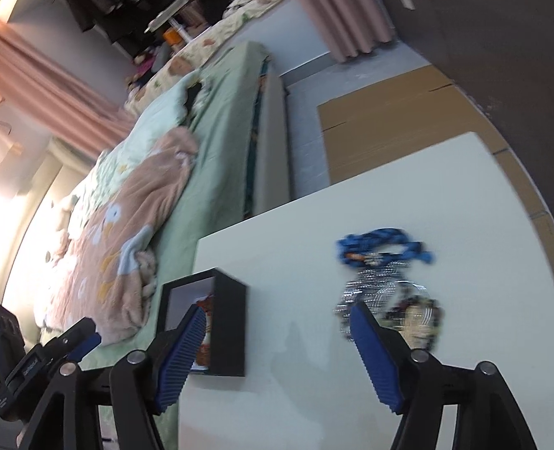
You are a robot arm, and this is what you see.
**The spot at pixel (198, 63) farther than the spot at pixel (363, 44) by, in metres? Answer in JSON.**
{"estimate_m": 0.255}

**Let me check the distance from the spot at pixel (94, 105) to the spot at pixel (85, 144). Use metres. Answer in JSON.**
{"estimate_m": 0.482}

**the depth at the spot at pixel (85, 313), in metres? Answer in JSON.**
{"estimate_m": 0.453}

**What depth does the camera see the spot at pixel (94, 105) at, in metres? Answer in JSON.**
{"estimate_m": 1.510}

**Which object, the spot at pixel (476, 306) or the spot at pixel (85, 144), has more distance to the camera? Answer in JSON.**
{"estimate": "spot at pixel (85, 144)"}

